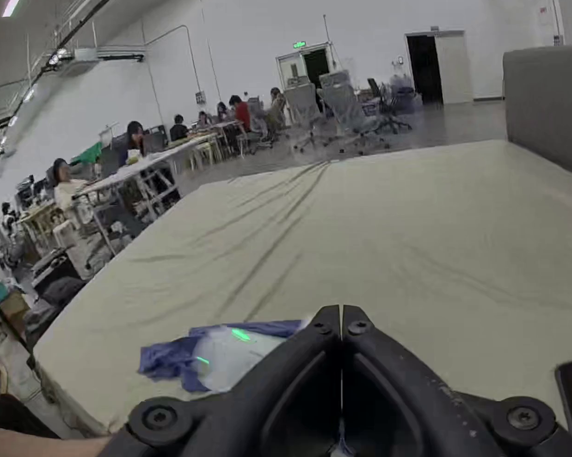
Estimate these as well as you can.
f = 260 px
Query: In this picture, how far from the camera is the spot at (433, 366), in millimeters? No need to be exact. Don't use digits.
Result: Three hundred thirty-eight millimetres
Query: The spot at (530, 259) to the spot at (527, 8), how far, in millimeters? No need to be exact. Don't use digits.
Result: Eight thousand five hundred fifteen millimetres
Query: Tell me whether the spot at (527, 8) is closer to the camera than the spot at (412, 316).
Result: No
Query: How far does the camera sit from the spot at (420, 146), in millimeters? No need to be exact. Don't use digits.
Result: Two thousand nine hundred forty-seven millimetres
